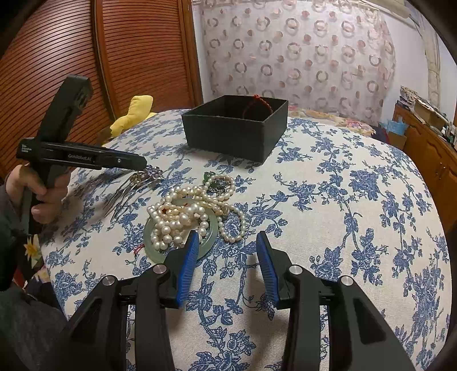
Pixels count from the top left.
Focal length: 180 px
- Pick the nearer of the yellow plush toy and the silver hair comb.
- The silver hair comb sits closer.
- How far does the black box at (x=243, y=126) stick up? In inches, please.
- Its top is 2.3 in up.
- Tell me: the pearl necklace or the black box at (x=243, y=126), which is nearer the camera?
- the pearl necklace
